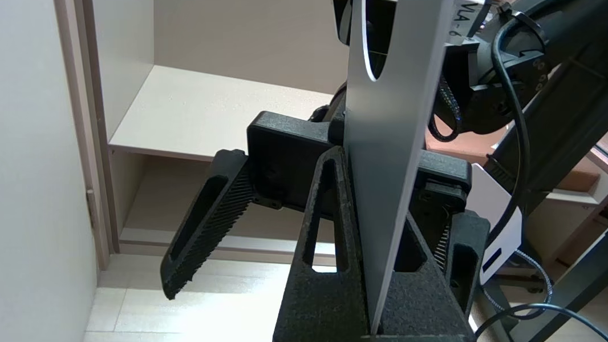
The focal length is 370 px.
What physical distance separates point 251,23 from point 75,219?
786 millimetres

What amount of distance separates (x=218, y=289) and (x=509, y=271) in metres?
1.094

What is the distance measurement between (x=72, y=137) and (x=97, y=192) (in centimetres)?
18.1

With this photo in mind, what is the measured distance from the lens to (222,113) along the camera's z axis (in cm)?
113.6

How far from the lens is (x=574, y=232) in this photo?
145.3 centimetres

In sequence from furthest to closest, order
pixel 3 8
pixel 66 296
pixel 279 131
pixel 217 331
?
pixel 217 331, pixel 66 296, pixel 3 8, pixel 279 131

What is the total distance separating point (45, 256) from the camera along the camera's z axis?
0.692 m

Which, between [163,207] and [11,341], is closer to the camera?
[11,341]

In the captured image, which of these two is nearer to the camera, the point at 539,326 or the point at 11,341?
the point at 11,341

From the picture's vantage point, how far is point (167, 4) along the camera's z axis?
1160 mm

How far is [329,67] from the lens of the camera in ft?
4.493

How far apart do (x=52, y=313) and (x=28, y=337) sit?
3.81 inches

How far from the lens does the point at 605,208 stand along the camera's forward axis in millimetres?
1405

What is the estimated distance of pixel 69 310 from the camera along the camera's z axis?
82.8 cm

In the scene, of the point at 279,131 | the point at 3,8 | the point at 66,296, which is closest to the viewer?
the point at 279,131

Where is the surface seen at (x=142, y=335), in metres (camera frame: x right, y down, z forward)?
(-0.409, 0.420, 0.963)

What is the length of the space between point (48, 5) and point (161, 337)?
0.784m

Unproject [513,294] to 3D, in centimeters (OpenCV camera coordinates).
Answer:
(79.8, 46.9, 137.7)

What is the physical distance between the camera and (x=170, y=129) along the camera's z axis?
1.006 metres

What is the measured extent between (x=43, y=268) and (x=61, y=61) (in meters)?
0.373

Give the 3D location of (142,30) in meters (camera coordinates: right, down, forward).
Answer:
(-0.453, -0.398, 1.077)

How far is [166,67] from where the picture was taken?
124.9 cm
